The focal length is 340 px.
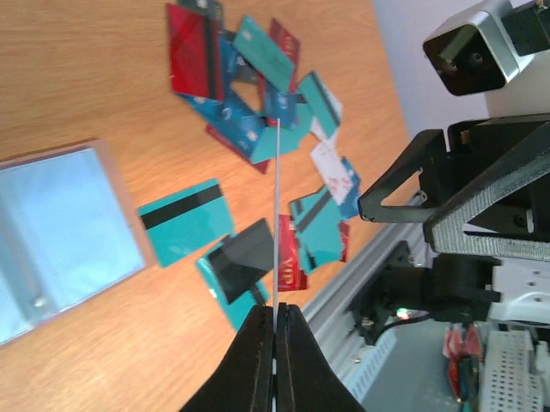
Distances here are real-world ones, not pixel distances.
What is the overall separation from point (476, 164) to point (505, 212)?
0.04 meters

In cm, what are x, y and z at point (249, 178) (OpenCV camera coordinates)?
(-2.4, -2.7, 35.4)

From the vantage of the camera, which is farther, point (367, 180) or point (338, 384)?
point (367, 180)

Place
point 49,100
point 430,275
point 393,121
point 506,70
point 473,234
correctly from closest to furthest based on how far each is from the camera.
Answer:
point 473,234 < point 506,70 < point 49,100 < point 430,275 < point 393,121

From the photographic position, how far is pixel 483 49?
0.565 ft

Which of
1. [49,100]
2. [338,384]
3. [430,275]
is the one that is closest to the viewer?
[338,384]

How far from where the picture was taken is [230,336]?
0.31 m

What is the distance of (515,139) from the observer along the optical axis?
177mm

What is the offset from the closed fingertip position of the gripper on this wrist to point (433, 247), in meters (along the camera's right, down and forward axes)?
(0.072, -0.014, 0.055)

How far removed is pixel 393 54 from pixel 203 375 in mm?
657

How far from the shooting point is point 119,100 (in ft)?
0.87

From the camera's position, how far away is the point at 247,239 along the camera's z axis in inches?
13.45

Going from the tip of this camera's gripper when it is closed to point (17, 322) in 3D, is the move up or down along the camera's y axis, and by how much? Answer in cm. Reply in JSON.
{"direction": "down", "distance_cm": 3.6}

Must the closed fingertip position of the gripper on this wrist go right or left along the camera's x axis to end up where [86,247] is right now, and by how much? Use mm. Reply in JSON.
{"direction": "left", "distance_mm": 127}

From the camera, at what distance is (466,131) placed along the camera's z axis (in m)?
0.22

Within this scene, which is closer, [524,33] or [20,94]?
[524,33]

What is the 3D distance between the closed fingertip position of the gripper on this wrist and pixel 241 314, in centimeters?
24.4

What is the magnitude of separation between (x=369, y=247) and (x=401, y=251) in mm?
87

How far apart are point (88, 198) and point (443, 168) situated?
0.24 metres

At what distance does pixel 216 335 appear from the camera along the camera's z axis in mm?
303

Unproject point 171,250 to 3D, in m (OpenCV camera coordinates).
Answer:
(-0.085, 0.039, 0.282)

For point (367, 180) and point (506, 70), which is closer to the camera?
point (506, 70)

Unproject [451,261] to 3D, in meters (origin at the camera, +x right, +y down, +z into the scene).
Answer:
(0.232, 0.075, 0.432)

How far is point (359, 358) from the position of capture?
17.52 inches

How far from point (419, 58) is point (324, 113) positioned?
1.046 feet

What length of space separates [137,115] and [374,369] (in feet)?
1.44

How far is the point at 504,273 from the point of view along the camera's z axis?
1.311ft
